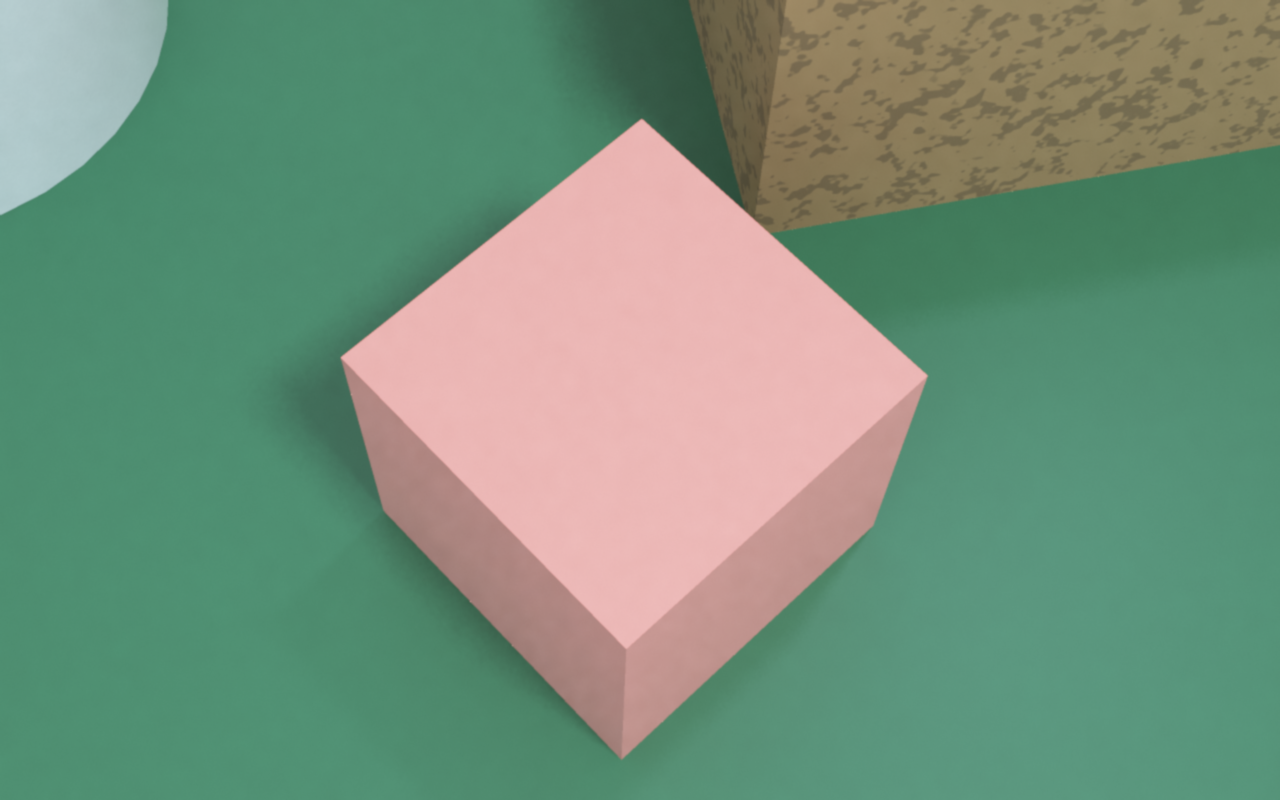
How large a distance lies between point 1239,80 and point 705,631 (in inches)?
4.72

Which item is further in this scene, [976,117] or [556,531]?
[976,117]

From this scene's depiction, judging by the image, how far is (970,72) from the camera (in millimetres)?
265

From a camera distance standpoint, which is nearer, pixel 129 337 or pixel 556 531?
pixel 556 531

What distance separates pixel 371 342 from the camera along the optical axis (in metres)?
0.23

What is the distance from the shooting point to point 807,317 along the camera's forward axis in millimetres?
232

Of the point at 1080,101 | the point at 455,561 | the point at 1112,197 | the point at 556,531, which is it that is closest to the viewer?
the point at 556,531

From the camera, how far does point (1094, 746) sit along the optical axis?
0.859ft

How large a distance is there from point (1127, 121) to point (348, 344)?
0.12 m

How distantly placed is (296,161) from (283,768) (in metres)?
0.10

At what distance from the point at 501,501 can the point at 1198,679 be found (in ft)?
0.35

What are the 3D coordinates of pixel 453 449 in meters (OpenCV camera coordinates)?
(-0.022, 0.006, 0.224)

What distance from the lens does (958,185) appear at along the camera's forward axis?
29.4 cm

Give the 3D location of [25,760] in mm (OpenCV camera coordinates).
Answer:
(-84, 49, 258)

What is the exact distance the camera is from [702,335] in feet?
0.76

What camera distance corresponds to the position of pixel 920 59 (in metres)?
0.26

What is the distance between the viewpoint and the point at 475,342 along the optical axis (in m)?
0.23
